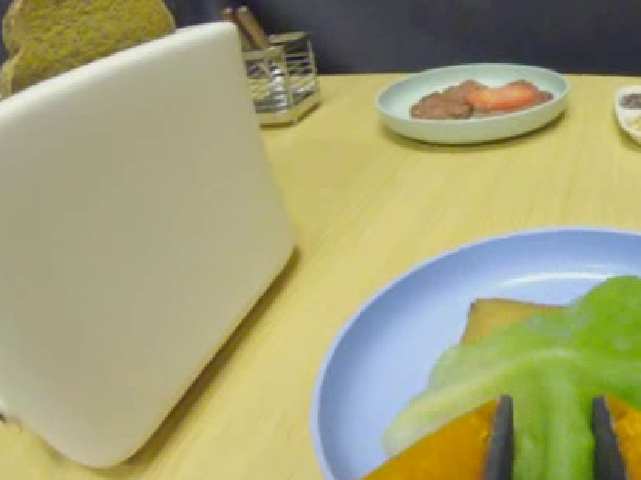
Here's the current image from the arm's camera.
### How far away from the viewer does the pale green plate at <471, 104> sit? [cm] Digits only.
47.6

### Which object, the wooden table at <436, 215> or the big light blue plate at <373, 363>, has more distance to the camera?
wooden table

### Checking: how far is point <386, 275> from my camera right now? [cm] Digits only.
28.9

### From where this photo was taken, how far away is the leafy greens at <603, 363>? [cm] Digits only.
12.8

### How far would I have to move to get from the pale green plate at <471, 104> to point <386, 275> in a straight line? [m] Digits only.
0.285

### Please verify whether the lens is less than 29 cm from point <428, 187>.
no

